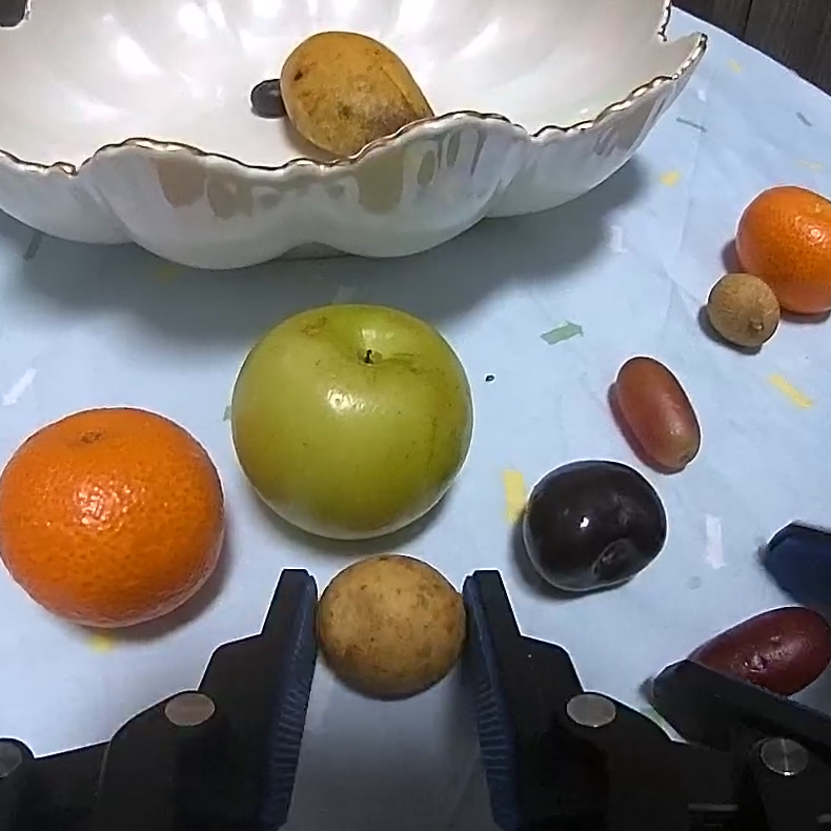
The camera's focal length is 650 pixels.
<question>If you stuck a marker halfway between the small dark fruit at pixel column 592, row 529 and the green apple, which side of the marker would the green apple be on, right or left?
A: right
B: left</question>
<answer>B</answer>
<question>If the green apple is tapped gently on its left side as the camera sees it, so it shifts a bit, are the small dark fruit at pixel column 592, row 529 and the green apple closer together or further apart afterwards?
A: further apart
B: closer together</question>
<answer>B</answer>
